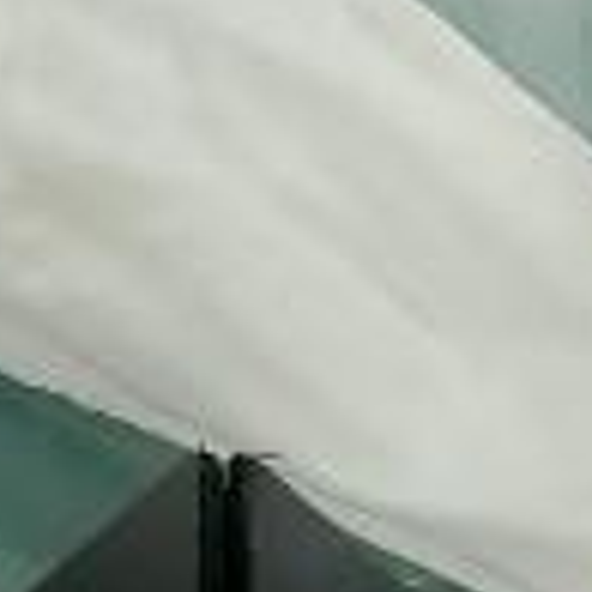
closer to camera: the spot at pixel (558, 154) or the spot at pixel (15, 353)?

The spot at pixel (15, 353), it seems.

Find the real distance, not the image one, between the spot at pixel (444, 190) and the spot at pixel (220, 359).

It's about 10.7cm.

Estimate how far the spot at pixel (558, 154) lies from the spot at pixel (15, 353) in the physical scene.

approx 22.0cm

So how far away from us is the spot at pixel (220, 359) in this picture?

Roughly 44.1cm from the viewpoint.

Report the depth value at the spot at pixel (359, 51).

About 49.4cm from the camera.

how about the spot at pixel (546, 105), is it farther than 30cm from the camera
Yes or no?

yes

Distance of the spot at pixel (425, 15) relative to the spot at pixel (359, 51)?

They're about 3.5cm apart.

